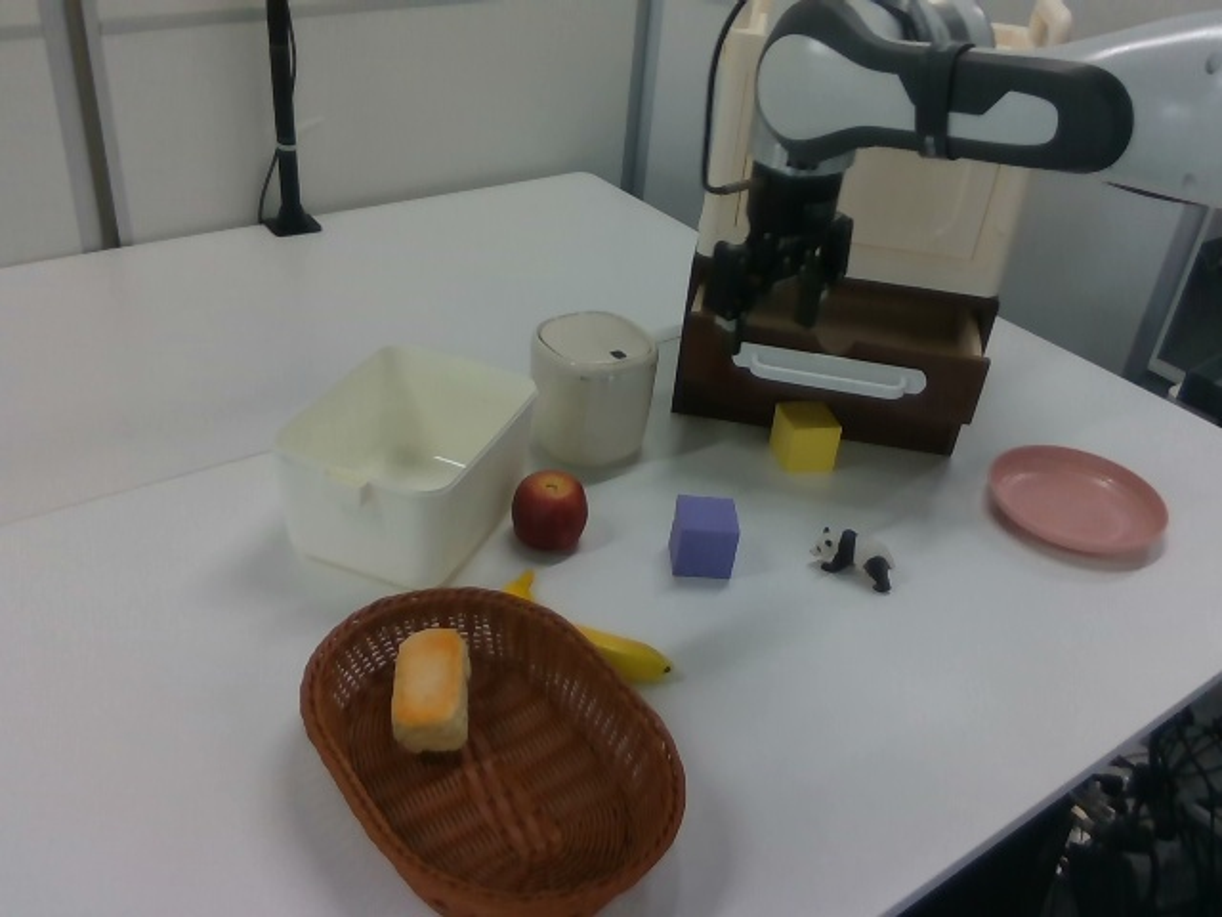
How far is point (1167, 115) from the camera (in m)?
0.63
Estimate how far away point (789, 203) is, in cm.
92.2
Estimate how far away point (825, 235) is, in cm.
99.3
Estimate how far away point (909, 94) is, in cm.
70.0
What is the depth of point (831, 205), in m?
0.94
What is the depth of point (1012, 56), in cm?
66.7
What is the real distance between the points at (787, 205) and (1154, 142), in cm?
33.0
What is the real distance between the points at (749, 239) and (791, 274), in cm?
5.5
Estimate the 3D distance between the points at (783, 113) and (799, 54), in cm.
3.9
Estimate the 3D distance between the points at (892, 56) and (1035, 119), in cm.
9.9
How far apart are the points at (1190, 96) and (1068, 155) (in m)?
0.07
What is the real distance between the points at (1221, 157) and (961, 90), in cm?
14.5
